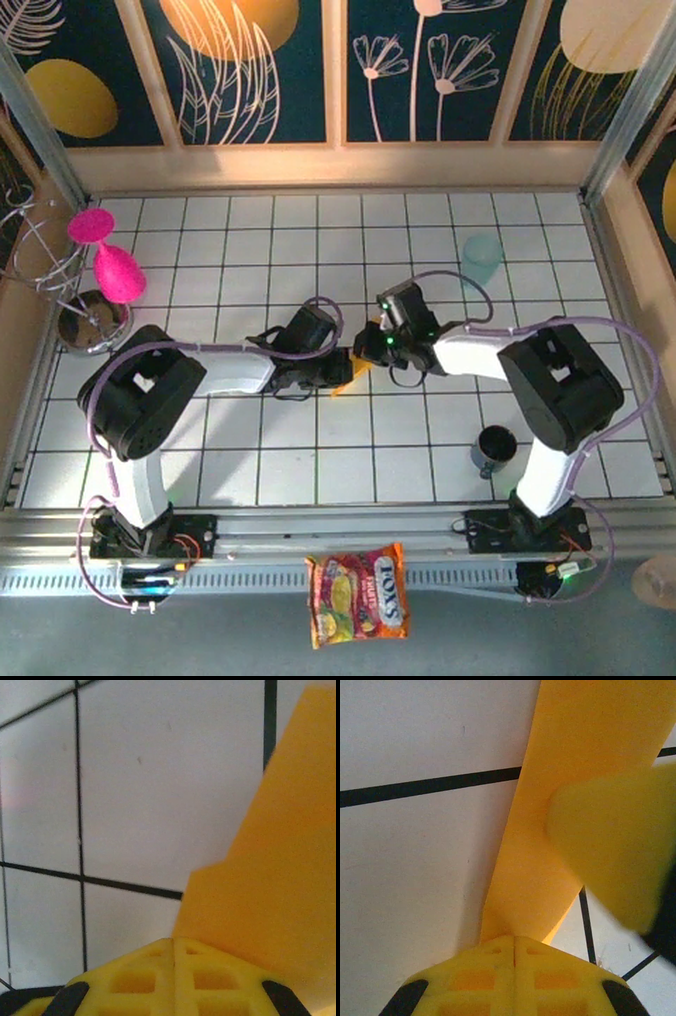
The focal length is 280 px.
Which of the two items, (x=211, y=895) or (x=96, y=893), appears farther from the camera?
(x=96, y=893)

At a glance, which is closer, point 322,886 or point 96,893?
point 322,886

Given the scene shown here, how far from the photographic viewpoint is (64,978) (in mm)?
169

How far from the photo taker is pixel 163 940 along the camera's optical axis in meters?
0.087

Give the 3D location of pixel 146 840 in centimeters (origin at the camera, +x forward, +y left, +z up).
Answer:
(12.1, 0.9, 0.3)

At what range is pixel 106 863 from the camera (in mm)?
138

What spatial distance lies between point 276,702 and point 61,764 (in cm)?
11.7

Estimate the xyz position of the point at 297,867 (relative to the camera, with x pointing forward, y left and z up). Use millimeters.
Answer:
(66, -31, -5)

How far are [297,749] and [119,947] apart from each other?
114mm

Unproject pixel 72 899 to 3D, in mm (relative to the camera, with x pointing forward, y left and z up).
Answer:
(158, 55, -30)

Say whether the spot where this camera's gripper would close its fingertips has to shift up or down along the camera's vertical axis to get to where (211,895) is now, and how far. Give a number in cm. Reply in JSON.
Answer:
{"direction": "up", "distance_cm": 2.2}

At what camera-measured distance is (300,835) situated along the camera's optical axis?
6.6 cm

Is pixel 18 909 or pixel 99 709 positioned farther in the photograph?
pixel 18 909

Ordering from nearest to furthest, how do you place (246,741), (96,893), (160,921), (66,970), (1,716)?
(246,741) → (160,921) → (96,893) → (66,970) → (1,716)

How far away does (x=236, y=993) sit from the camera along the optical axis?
2.29 inches

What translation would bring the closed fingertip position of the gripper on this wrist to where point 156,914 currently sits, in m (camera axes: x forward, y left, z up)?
(0.027, 0.006, 0.006)

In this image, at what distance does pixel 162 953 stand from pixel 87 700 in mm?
127

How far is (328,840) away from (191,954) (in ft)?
0.154

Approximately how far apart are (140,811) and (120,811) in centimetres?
1.3

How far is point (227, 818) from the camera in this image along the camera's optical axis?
0.320 feet

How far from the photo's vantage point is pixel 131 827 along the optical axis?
0.413 feet

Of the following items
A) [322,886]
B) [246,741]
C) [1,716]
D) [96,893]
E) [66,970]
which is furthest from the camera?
[1,716]

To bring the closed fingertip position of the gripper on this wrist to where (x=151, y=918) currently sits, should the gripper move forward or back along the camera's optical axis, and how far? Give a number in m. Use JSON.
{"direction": "forward", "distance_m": 0.030}

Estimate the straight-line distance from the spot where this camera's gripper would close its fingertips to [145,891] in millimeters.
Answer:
37

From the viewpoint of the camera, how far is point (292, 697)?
82mm

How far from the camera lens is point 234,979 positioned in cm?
6.8

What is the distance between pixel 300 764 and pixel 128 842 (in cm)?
7.9
